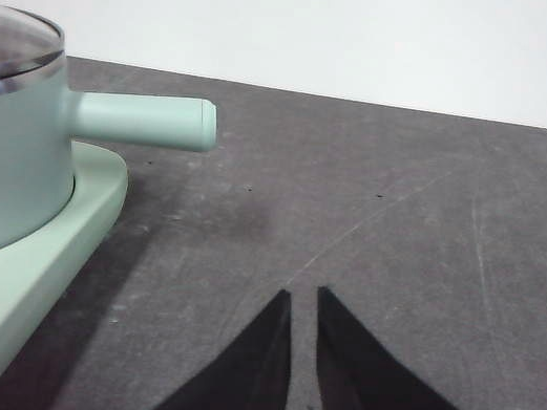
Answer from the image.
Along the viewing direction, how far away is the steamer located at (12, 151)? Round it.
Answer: 24 cm.
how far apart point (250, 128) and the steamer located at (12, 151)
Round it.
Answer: 36 cm.
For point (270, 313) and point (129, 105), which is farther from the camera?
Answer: Point (129, 105).
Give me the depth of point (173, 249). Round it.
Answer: 36 cm.
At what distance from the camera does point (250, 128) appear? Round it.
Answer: 58 cm.
